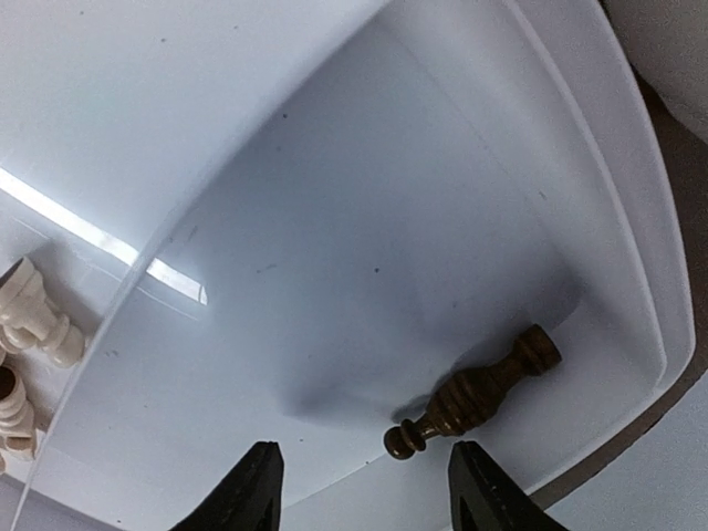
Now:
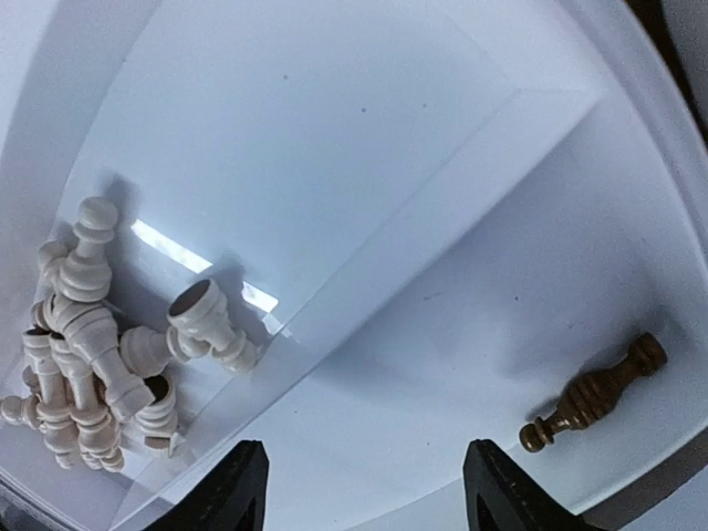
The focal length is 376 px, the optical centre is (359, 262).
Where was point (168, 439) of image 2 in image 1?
[30, 439]
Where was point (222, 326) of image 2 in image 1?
[38, 312]
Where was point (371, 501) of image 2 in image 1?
hidden
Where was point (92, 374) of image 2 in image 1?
out of view
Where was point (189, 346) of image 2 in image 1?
[14, 336]
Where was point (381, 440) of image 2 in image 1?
[245, 437]
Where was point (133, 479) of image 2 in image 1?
[23, 481]
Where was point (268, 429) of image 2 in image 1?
[124, 426]
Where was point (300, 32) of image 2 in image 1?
out of view
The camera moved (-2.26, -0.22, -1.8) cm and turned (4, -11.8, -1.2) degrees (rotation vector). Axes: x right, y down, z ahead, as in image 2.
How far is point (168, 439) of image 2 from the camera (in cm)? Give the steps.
In image 1: (30, 439)
Lens distortion: too large to triangulate
Estimated depth: about 11.6 cm
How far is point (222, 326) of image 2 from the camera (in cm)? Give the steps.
In image 1: (38, 312)
Lens distortion: too large to triangulate
Estimated depth: about 9.3 cm
